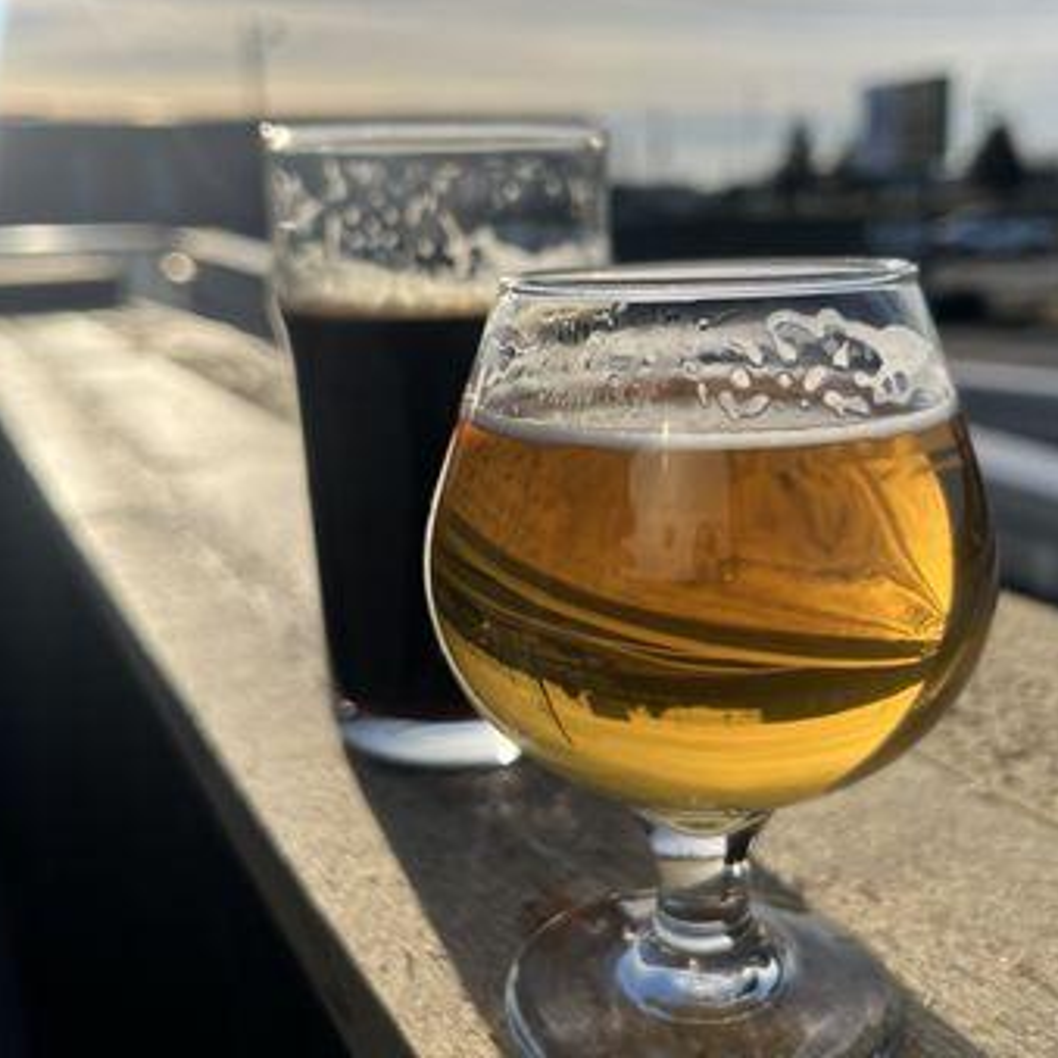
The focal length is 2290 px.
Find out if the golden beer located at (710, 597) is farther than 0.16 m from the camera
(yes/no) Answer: yes
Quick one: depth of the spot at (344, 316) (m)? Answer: Roughly 0.479 m.
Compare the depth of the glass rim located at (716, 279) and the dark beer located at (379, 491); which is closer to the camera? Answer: Pretty sure it's the glass rim.
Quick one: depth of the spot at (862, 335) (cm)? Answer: It's roughly 37.9 cm from the lens.
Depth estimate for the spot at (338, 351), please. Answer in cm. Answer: I'd say 48.0 cm.
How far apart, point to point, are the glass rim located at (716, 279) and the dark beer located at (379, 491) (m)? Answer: It comes to 0.121 m.
